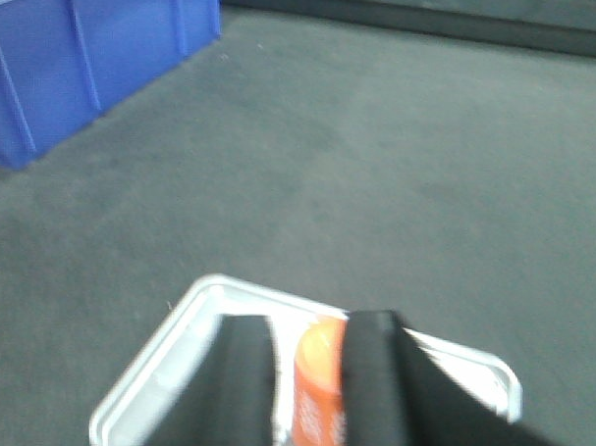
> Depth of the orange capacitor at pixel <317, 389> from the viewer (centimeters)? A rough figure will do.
About 23 cm.
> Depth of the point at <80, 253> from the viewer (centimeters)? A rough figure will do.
About 41 cm.
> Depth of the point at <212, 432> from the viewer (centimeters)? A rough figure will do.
About 7 cm.
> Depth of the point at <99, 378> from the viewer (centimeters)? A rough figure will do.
About 32 cm.
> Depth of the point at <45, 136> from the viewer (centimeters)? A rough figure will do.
About 51 cm.
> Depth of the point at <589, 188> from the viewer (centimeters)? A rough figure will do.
About 50 cm.
